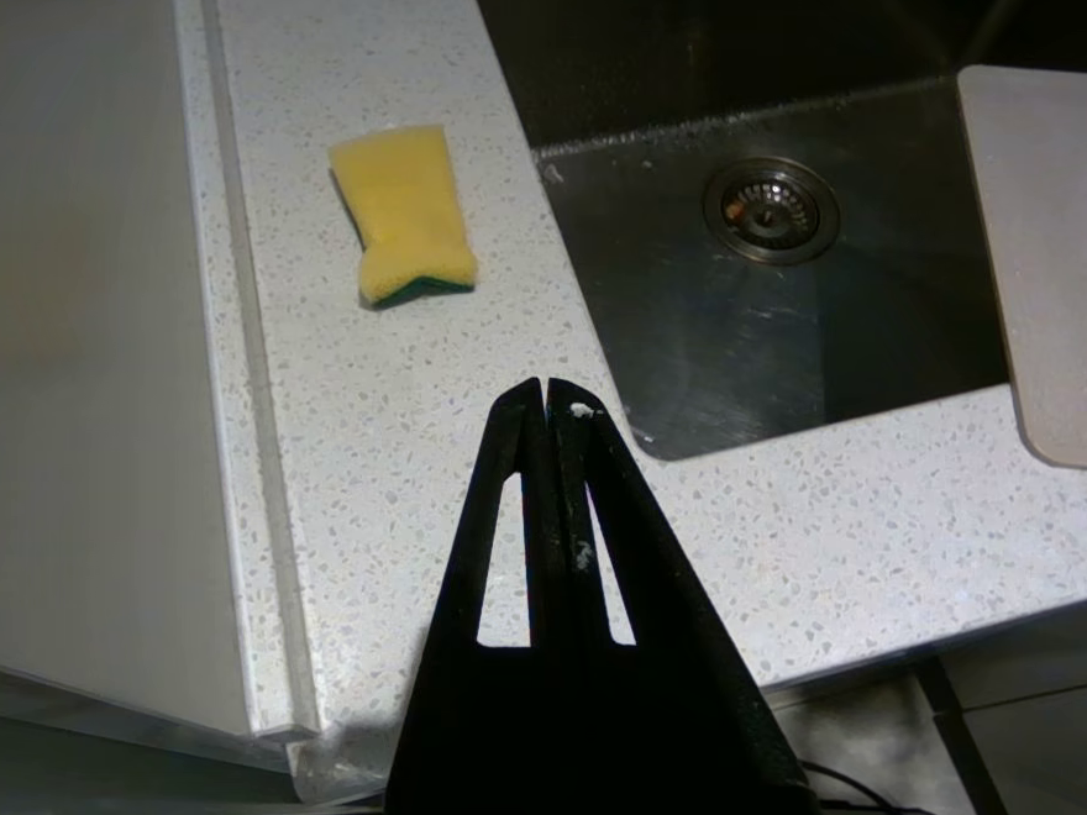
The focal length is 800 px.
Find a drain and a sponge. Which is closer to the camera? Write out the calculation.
Drain: pixel (768, 196), depth ≈ 70.4 cm
Sponge: pixel (389, 166), depth ≈ 39.9 cm
Compare the depths: 39.9 < 70.4
Closer to the camera: sponge
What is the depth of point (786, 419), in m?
0.603
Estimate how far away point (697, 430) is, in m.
0.595
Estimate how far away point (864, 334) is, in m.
0.638
